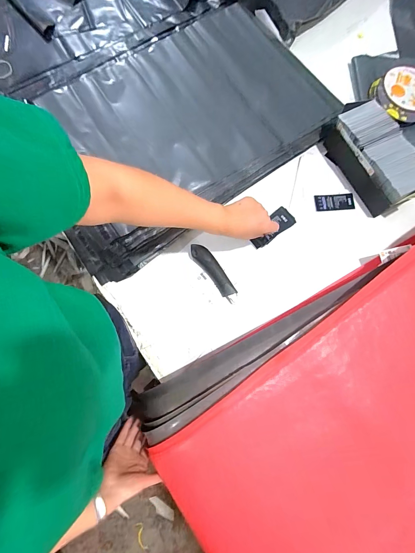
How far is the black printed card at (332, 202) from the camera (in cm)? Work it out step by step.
Edge pixels: (314, 204), (354, 201)
Physical size ~ 9.0 cm
Size in the image = sqrt((354 - 314)**2 + (204 - 201)**2) = 40 px
Focal length ~ 280 px
Depth = focal length * physical size / size in the image = 280 * 9.0 / 40 = 63.0 cm
